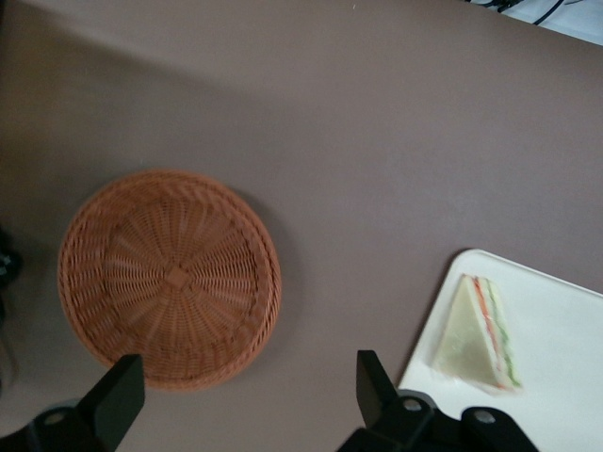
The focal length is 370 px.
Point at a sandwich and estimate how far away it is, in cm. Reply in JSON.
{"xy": [478, 332], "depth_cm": 52.4}
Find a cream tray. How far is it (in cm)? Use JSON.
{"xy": [565, 377], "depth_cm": 52.9}
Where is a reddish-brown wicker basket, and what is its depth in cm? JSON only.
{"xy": [170, 279], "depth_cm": 51.4}
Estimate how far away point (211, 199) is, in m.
0.470
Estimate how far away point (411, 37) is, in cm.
48.4
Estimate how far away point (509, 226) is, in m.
0.509
